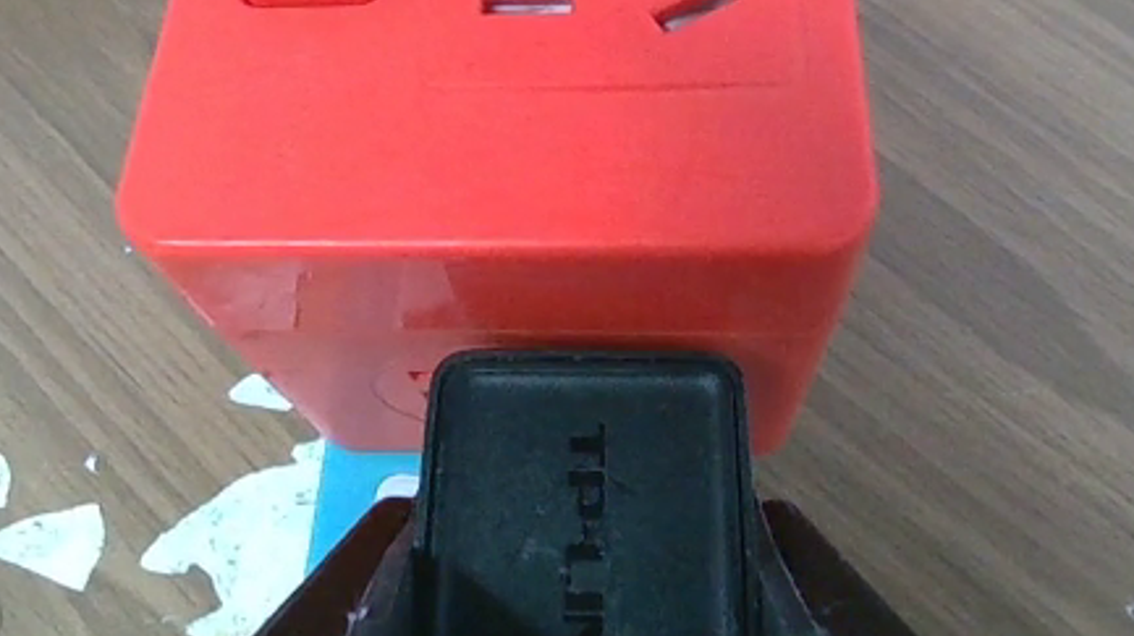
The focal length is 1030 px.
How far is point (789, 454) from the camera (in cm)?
15.9
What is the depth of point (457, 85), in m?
0.081
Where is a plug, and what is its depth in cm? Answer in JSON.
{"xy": [504, 79], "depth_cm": 8.1}
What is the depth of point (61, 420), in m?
0.162
